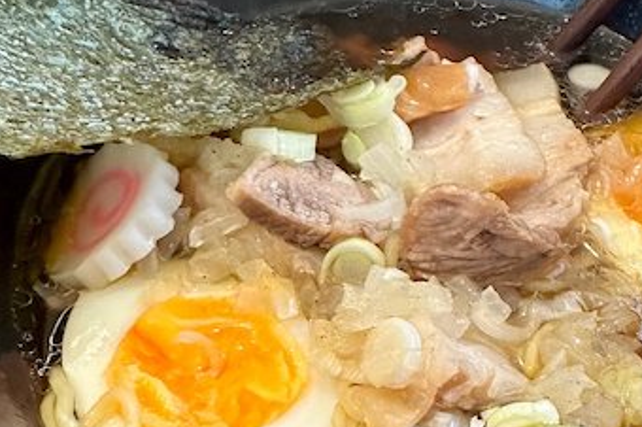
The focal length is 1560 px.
If you measured straight from the soft-boiled egg half at (201, 392) to the egg yolk at (206, 371) with a ruler, what would you get? (in centimetres) 0.4 cm.
If you measured straight from the spot at (423, 110) to the spot at (87, 231) with a ruler, what would you get? (in centimetres) 7.3 cm.
If you measured straight from the spot at (478, 324) to the spot at (603, 44) with a ruler, what would you get? (in centimetres) 8.7 cm.
Which is nearest the camera out of the spot at (603, 44) and the soft-boiled egg half at (201, 392)? The soft-boiled egg half at (201, 392).
